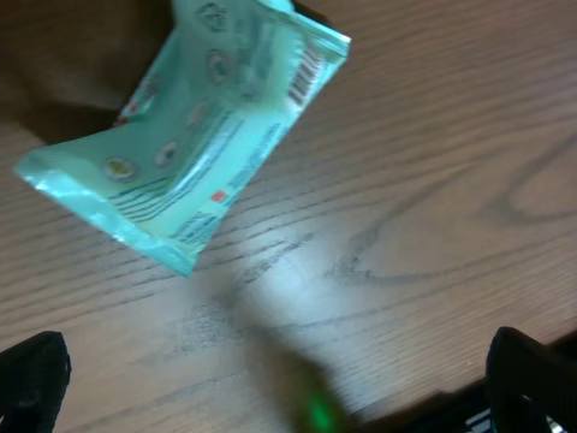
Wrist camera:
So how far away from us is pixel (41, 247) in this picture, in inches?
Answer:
6.6 inches
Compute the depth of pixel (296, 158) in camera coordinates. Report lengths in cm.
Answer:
19.9 centimetres
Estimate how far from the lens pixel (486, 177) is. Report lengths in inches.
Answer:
10.0 inches
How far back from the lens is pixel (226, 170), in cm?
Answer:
14.3 centimetres
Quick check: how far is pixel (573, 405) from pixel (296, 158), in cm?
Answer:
15.0 centimetres
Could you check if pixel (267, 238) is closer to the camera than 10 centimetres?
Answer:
no
